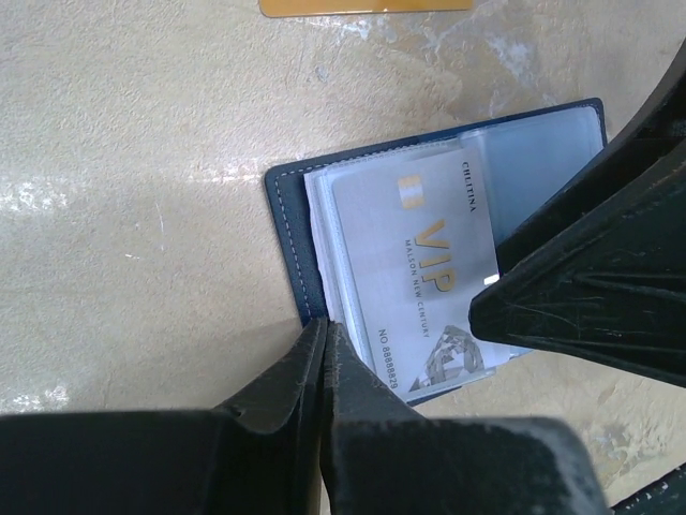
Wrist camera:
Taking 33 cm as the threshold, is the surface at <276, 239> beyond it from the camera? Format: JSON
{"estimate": false}

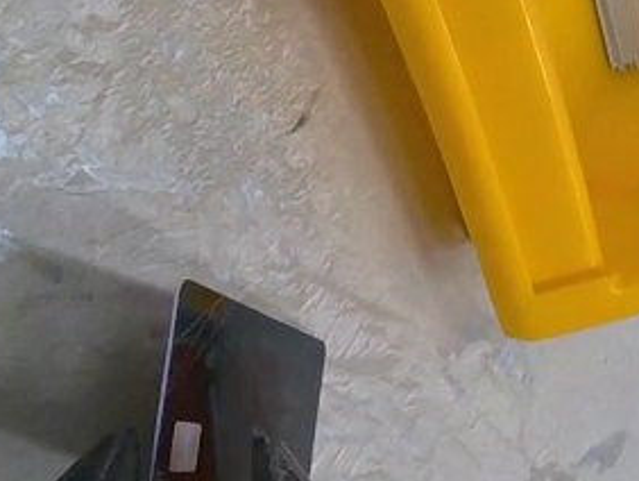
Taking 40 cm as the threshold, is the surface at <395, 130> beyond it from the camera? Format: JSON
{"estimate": false}

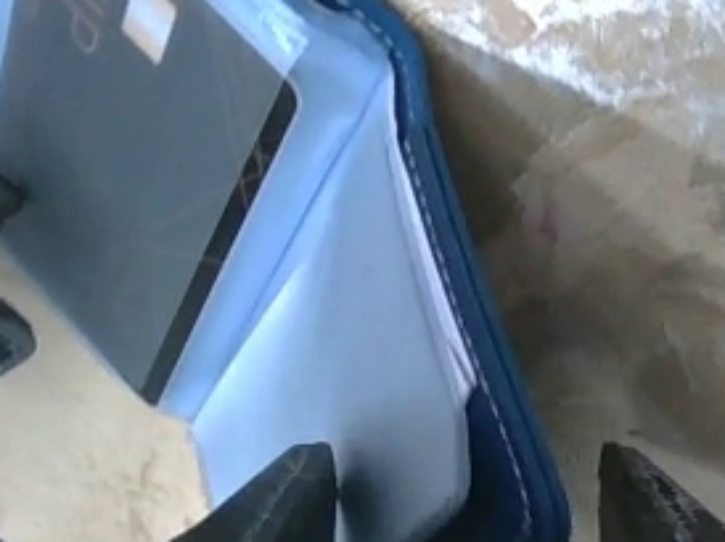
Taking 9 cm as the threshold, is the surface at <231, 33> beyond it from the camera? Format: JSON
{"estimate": true}

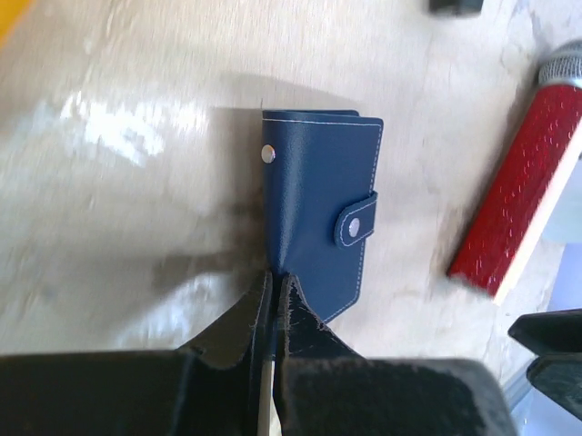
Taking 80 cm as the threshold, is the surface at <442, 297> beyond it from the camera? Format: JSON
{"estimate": false}

